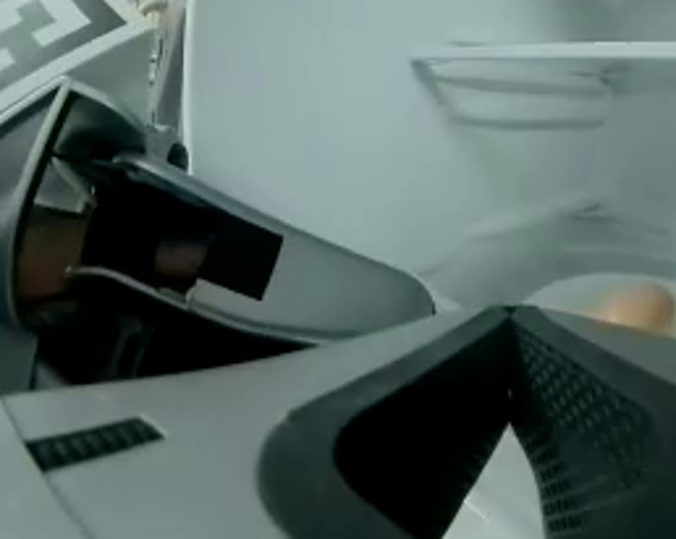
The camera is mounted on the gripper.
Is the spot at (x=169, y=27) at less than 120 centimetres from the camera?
yep
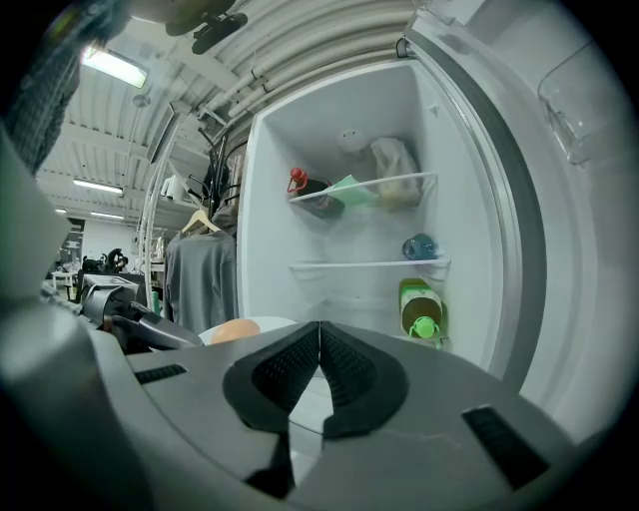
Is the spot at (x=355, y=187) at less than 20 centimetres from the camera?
nope
